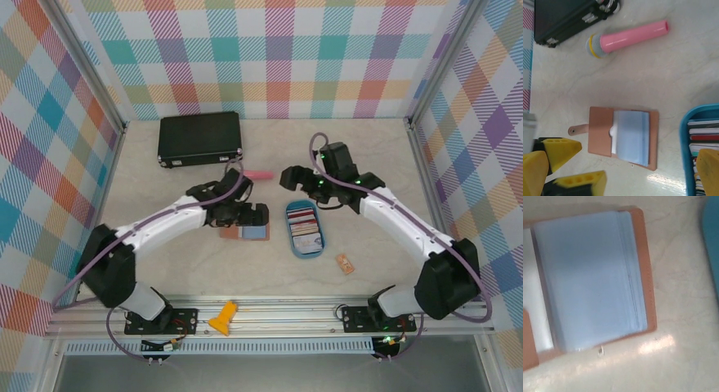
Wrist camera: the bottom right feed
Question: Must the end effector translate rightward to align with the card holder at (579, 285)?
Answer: No.

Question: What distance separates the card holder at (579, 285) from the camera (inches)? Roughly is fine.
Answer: 7 inches.

